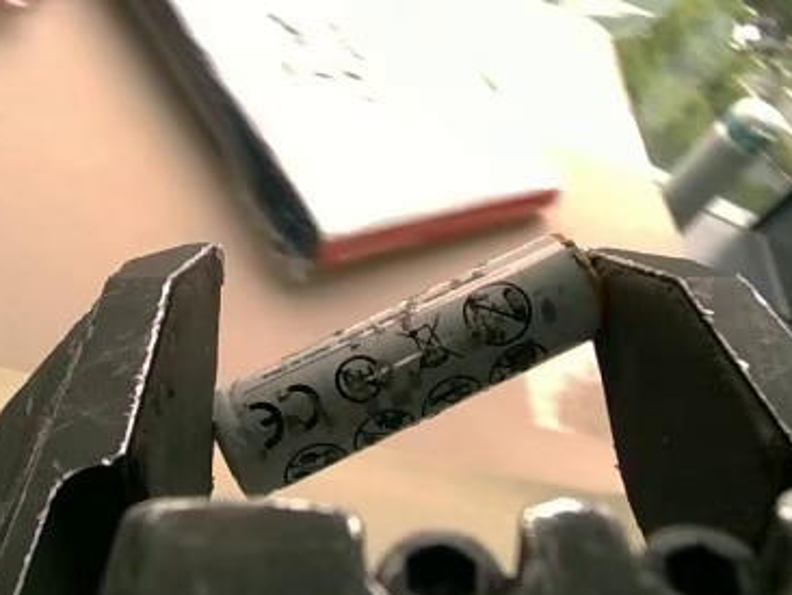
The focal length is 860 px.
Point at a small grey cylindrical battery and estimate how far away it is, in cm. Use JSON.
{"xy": [410, 362], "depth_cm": 10.2}
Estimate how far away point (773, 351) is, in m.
0.072
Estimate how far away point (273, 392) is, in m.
0.100
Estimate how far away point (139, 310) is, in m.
0.079
